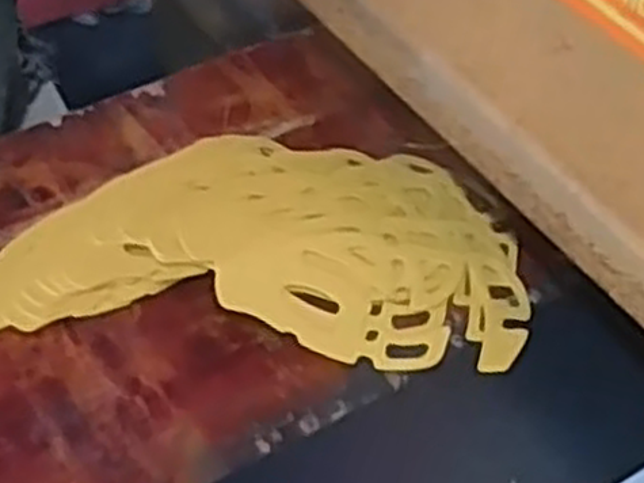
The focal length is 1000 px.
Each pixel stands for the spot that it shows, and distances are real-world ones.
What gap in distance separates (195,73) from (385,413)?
37.6cm

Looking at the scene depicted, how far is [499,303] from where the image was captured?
2.469ft

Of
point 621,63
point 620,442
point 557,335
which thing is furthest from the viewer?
point 557,335

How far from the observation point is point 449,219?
2.602 feet

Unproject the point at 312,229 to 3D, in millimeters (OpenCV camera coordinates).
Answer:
(-7, -9, 748)

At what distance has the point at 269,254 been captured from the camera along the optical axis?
72.8 cm

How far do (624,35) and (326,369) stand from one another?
29.2 centimetres

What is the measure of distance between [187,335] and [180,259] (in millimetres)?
57

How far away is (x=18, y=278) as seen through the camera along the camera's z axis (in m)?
0.710

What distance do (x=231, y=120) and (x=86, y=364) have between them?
27.6 centimetres

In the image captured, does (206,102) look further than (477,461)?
Yes

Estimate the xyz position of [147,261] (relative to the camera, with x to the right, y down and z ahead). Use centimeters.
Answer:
(-12.7, 1.4, 72.3)

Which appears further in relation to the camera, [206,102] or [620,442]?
[206,102]

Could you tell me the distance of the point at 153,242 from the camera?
730 mm

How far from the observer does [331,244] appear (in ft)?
2.444

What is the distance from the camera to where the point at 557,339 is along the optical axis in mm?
734

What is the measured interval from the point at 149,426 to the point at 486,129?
12.21 inches

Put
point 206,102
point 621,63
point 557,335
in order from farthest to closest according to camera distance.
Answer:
point 206,102
point 557,335
point 621,63

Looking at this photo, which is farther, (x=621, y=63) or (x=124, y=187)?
(x=124, y=187)

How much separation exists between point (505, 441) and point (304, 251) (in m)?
0.195

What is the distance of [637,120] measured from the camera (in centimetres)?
61.0

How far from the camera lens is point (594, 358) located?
72.3cm

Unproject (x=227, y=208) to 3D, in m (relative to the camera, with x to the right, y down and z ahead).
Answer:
(-0.072, -0.025, 0.754)
